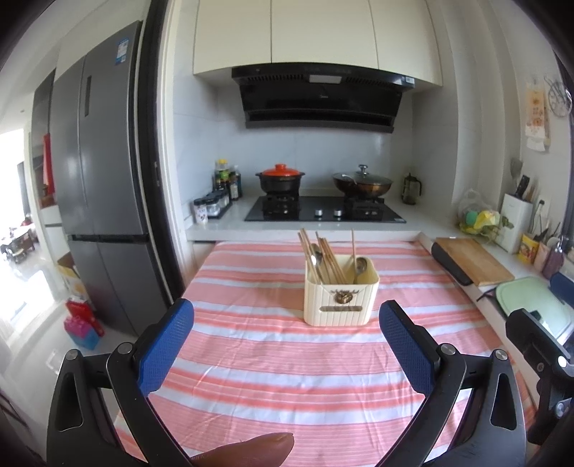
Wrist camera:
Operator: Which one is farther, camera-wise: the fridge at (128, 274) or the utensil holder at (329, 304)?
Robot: The farther one is the fridge.
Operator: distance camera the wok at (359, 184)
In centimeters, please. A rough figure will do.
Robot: Depth: 95 centimetres.
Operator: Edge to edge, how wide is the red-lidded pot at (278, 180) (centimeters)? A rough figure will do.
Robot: Best guess: 20 centimetres.
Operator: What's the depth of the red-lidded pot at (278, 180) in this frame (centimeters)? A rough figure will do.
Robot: Approximately 102 centimetres.
